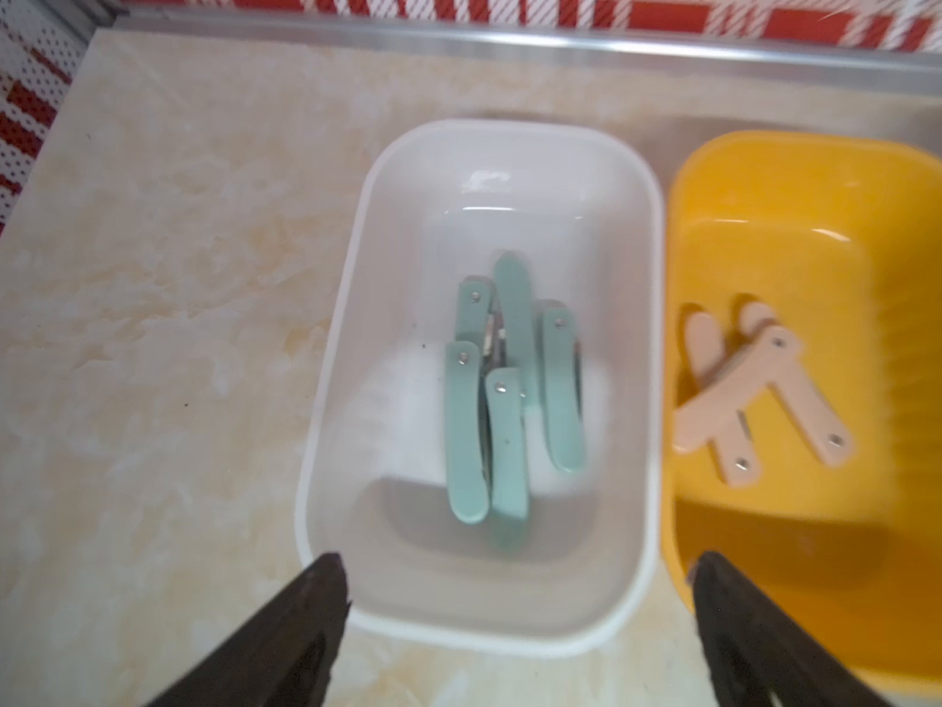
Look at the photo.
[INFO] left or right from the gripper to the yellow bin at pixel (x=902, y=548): Right.
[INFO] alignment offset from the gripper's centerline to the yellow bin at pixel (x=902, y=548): Right 21.3 cm and down 10.1 cm.
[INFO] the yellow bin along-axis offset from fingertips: 8.5 cm.
